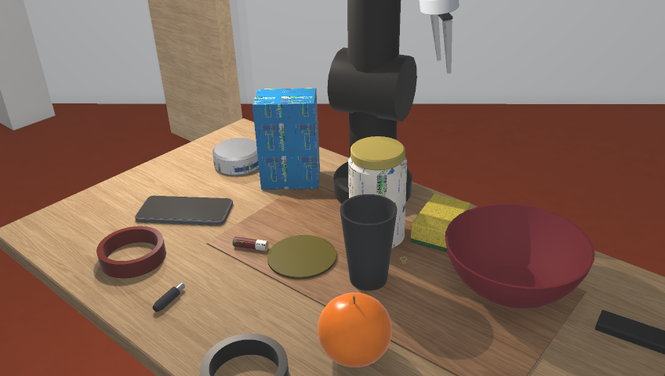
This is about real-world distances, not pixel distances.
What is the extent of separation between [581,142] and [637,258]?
0.833m

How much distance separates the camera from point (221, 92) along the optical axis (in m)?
2.596

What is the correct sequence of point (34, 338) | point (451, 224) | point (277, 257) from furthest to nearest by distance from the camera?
point (34, 338)
point (277, 257)
point (451, 224)

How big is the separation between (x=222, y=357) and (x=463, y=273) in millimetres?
298

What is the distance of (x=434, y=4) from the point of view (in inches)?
46.25

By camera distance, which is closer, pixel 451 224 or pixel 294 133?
pixel 451 224

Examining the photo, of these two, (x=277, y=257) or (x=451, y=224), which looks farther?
(x=277, y=257)

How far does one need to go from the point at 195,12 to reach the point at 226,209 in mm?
1702

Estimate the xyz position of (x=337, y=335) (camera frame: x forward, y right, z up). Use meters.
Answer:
(0.679, 0.005, -0.157)

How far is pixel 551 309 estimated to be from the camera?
0.786 metres

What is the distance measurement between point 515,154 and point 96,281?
2.166m

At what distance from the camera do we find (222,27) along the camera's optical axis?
2452 mm

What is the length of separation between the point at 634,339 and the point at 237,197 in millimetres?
610

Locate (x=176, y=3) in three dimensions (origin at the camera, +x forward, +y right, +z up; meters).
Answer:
(2.548, -0.622, 0.738)

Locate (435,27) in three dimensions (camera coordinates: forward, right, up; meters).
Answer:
(1.268, 0.205, 0.319)

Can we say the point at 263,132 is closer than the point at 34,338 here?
Yes

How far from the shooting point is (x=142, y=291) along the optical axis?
84.2 cm

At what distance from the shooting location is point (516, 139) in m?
2.829

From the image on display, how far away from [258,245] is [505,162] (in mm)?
1946

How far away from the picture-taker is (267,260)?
2.894 ft

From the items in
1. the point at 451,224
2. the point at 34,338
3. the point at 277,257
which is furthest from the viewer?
the point at 34,338

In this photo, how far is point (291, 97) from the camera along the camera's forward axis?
99.5cm

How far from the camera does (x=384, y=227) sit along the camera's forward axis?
30.31 inches
